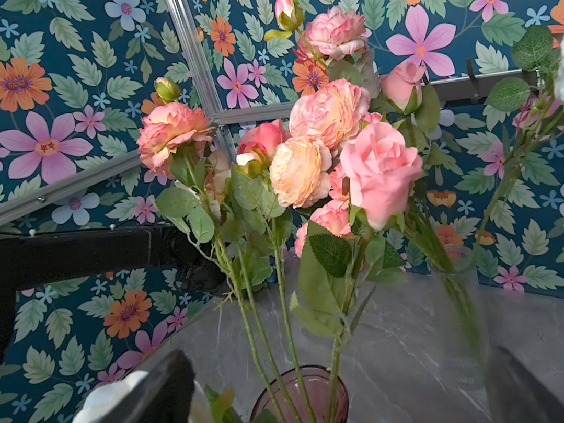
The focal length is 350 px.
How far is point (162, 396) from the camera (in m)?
0.09
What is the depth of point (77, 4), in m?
0.73
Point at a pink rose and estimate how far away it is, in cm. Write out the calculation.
Position in the image: (382, 165)
Edges: (354, 141), (406, 202)
Size in the image = sqrt((406 - 354)**2 + (202 - 141)**2) = 80 px
True size ~ 5.1 cm
Depth = focal length * true size / size in the image = 350 * 5.1 / 80 = 22.3 cm
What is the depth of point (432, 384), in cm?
56.4
